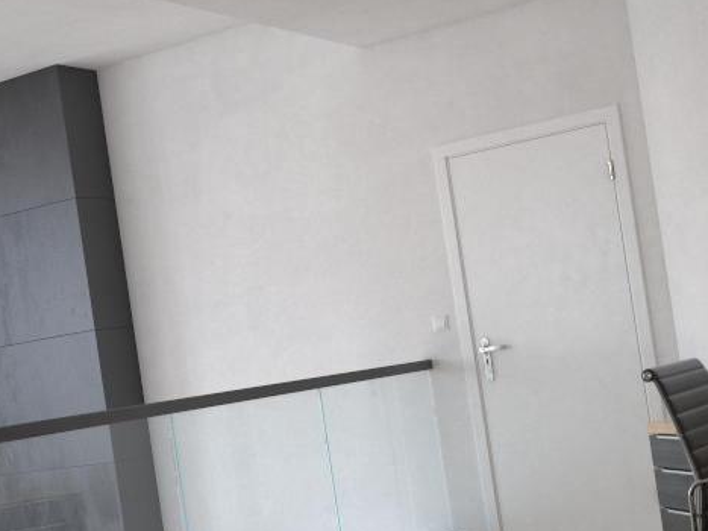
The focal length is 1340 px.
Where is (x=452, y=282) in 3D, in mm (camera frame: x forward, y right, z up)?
(6615, 486, -87)

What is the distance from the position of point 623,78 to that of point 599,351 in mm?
1256

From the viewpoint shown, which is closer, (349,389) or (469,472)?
(349,389)

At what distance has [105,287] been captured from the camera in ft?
24.8

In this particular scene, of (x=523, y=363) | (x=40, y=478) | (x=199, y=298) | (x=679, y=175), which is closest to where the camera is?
(x=40, y=478)

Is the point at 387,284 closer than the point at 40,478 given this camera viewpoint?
No

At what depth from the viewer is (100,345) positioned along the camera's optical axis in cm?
744

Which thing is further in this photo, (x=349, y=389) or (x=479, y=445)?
(x=479, y=445)

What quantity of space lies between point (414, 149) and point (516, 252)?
76cm

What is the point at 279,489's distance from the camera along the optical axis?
5478 mm

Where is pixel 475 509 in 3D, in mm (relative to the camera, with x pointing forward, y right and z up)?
(6571, 599, -1202)

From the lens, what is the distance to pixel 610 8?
20.3ft

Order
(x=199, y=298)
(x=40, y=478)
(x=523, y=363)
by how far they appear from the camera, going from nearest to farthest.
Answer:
(x=40, y=478) < (x=523, y=363) < (x=199, y=298)

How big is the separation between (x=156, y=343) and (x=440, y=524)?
2044 mm

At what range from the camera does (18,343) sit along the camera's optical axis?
25.4 feet

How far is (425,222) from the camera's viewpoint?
22.0 ft

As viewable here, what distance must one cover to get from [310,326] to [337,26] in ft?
5.28

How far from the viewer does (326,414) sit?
5860mm

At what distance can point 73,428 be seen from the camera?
4523 mm

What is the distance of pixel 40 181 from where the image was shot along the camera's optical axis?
7.61 metres

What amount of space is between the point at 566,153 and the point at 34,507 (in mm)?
3102

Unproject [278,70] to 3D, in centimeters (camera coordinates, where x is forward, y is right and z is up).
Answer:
(715, -40, 102)

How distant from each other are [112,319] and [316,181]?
1.46 metres
